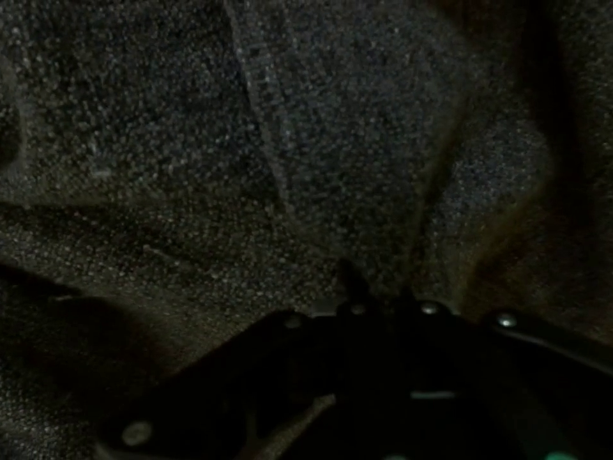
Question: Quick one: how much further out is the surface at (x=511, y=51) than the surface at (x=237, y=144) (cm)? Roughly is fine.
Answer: About 7 cm

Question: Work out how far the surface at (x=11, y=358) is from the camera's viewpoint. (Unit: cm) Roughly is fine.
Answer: About 22 cm

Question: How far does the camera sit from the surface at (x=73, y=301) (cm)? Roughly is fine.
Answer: About 24 cm

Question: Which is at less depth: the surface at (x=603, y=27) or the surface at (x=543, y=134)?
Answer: The surface at (x=603, y=27)

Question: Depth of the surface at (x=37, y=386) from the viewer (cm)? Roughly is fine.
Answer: About 22 cm

